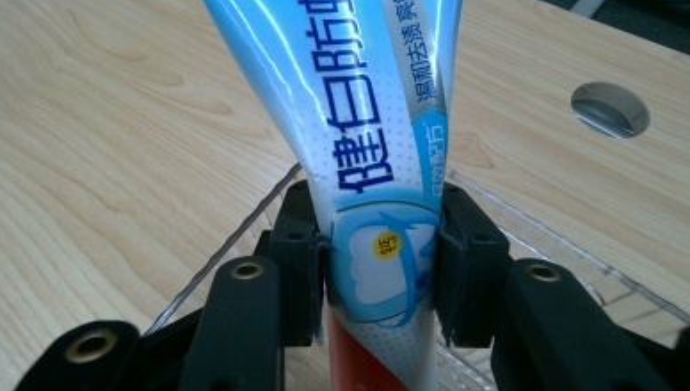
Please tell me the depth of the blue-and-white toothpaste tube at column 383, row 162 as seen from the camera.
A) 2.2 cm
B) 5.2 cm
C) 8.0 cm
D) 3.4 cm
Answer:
C)
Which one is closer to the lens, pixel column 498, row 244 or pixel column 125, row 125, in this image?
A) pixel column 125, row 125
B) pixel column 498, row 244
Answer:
B)
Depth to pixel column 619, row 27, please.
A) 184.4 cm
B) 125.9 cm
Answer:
B)
